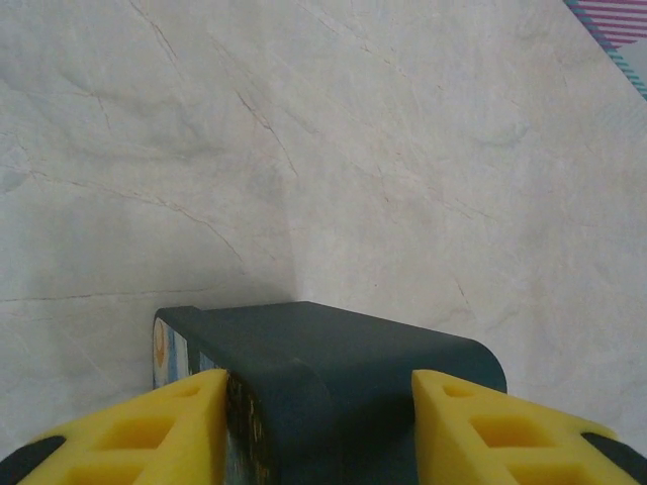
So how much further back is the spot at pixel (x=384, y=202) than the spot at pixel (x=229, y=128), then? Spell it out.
five centimetres
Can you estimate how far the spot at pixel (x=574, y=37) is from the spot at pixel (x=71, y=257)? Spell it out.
forty centimetres
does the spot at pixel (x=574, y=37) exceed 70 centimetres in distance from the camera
no
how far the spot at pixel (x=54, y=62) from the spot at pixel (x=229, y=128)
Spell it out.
seven centimetres
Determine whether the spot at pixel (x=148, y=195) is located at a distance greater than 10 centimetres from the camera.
yes
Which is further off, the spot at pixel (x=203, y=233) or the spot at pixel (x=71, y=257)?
the spot at pixel (x=203, y=233)
